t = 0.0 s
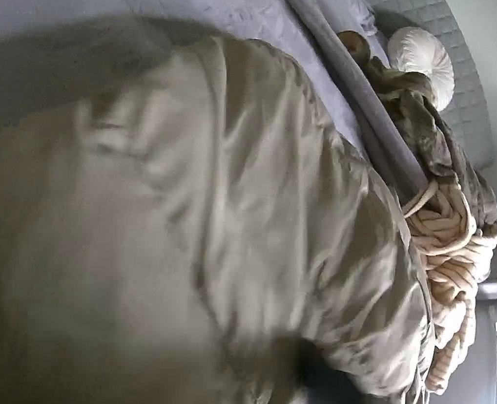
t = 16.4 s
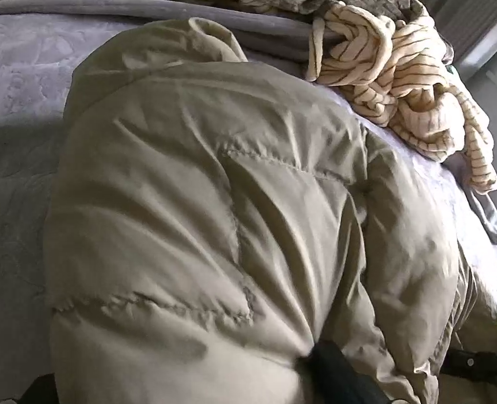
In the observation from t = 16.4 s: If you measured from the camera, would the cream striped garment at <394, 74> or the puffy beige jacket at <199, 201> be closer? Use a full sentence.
In the comparison between the cream striped garment at <394, 74> and the puffy beige jacket at <199, 201>, the closer to the camera is the puffy beige jacket.

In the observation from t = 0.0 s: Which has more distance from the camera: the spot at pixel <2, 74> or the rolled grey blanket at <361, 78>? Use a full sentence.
As for the rolled grey blanket at <361, 78> and the spot at pixel <2, 74>, the farther away is the rolled grey blanket at <361, 78>.

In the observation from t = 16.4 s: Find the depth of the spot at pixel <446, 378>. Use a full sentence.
The estimated depth of the spot at pixel <446, 378> from the camera is 13.6 cm.

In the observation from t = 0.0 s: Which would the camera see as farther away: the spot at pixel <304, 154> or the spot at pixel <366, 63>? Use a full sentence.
Between the spot at pixel <304, 154> and the spot at pixel <366, 63>, the object deeper in the scene is the spot at pixel <366, 63>.

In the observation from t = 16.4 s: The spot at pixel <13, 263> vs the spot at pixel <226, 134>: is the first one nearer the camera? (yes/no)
No.

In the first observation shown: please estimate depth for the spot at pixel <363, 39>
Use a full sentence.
Measured from the camera, the spot at pixel <363, 39> is 44.9 cm away.

